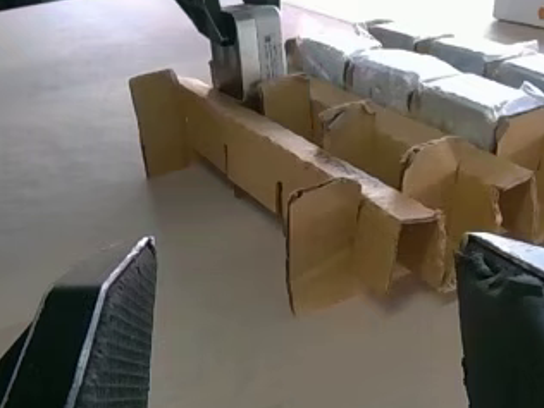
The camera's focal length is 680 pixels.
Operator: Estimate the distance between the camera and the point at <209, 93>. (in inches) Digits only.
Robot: 13
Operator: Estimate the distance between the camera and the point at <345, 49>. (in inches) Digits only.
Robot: 13
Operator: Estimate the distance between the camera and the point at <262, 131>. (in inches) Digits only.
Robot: 11
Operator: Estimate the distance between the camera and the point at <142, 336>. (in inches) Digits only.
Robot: 4
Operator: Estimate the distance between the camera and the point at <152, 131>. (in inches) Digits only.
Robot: 13
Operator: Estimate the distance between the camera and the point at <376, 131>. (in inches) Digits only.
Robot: 11
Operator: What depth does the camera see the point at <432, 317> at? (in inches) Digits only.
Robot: 9
